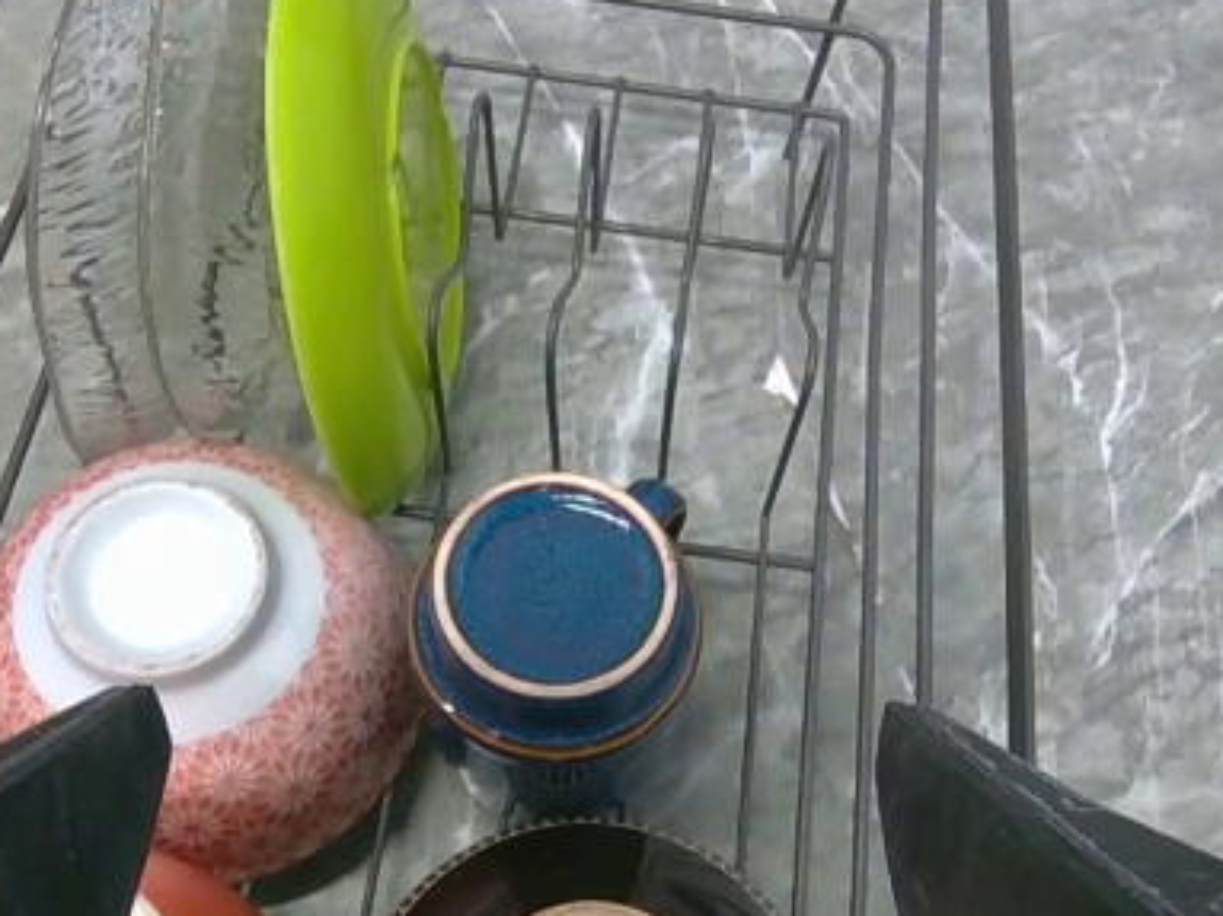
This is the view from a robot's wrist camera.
Query: Pulling the pinkish bowl at (193, 569) to centre it in the picture: is the leading edge its right or left side?
A: left B: right
Result: B
Query: Does the pinkish bowl at (193, 569) appear somewhere other than right of the photo's centre?
A: no B: yes
Result: B
Query: If a curtain were drawn across the photo starting from the left edge, would the lime green plate at (362, 161) be hidden before the centre is?
A: no B: yes
Result: B
